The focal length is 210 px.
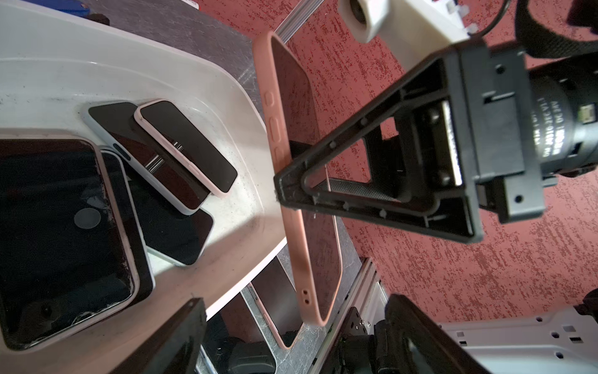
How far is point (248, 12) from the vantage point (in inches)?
22.85

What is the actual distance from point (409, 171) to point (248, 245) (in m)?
0.277

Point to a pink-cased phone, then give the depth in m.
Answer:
[297, 97], 0.133 m

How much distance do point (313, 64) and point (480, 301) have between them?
77.5 centimetres

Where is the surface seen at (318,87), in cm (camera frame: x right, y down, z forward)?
(6.1, -29.4, 67.4)

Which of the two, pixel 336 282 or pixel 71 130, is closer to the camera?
pixel 336 282

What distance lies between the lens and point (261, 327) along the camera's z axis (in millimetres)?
297

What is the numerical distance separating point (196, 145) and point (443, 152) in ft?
1.068

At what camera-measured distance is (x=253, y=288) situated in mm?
311

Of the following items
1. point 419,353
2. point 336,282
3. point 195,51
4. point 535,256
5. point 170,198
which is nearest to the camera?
point 419,353

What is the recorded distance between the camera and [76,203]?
183 mm

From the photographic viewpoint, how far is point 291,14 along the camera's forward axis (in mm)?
648

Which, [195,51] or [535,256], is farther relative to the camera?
[535,256]

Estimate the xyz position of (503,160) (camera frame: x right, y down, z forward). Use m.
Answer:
(0.078, -0.009, 0.082)

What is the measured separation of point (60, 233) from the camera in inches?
6.72

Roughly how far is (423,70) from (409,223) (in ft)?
0.185

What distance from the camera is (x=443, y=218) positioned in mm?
86

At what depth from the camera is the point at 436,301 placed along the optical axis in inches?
23.92
